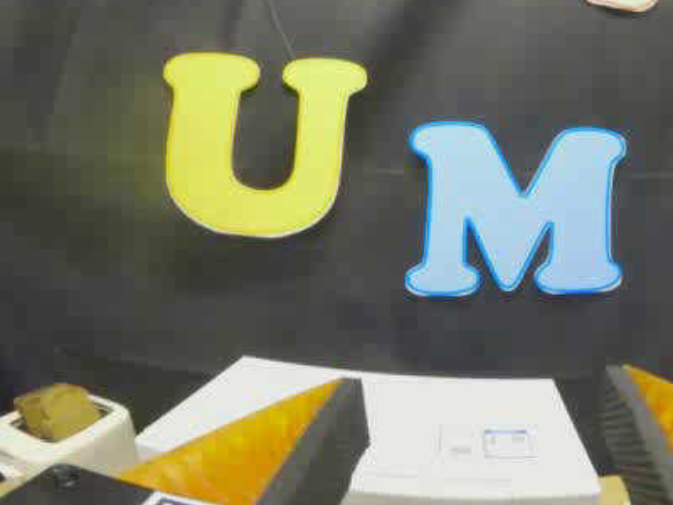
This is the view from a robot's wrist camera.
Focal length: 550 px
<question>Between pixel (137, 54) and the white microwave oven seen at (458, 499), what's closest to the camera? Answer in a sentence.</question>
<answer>That would be the white microwave oven seen at (458, 499).</answer>
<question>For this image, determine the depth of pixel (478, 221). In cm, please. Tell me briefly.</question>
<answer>Somewhere near 84.7 cm.</answer>
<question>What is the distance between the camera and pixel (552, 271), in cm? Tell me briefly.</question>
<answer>Depth: 83.7 cm.</answer>
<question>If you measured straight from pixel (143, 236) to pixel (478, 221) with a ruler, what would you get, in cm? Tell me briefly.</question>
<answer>roughly 56.5 cm</answer>
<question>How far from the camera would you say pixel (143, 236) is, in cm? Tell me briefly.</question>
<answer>Close to 89.0 cm.</answer>
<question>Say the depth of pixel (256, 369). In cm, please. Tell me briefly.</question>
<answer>77.5 cm, roughly.</answer>
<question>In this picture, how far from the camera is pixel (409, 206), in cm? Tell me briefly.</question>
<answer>85.8 cm, roughly.</answer>
